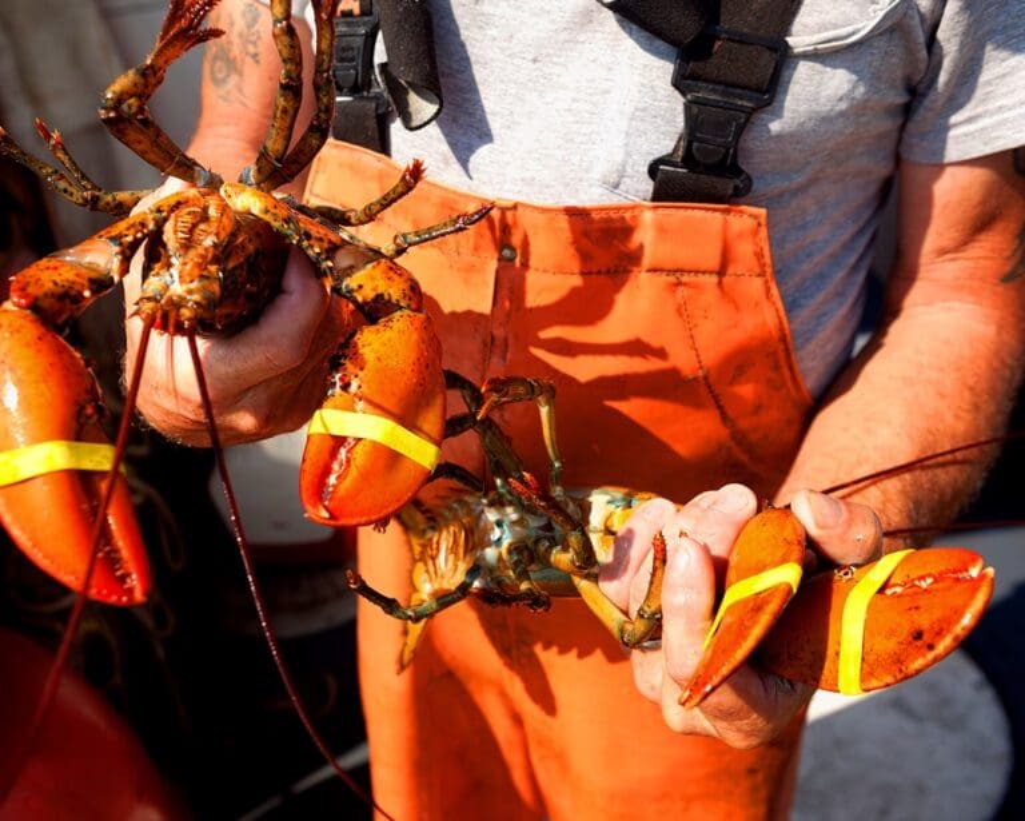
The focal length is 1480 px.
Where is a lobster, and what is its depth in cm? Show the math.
Pixel: (754, 597)
Endpoints: (402, 517), (968, 629)
Size in the image = sqrt((968 - 402)^2 + (629 - 517)^2) = 577 px
Physical size: about 31.4 cm
Distance = focal length * physical size / size in the image = 1480 * 31.4 / 577 = 80.5 cm
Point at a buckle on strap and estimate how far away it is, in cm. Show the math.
Pixel: (718, 108)
Endpoints: (694, 186), (745, 32)
Size in the image = sqrt((745 - 694)^2 + (186 - 32)^2) = 162 px
Physical size: about 9.9 cm
Distance = focal length * physical size / size in the image = 1480 * 9.9 / 162 = 90.4 cm
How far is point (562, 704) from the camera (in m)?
1.12
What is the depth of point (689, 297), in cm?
96.0
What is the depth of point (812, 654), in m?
0.79
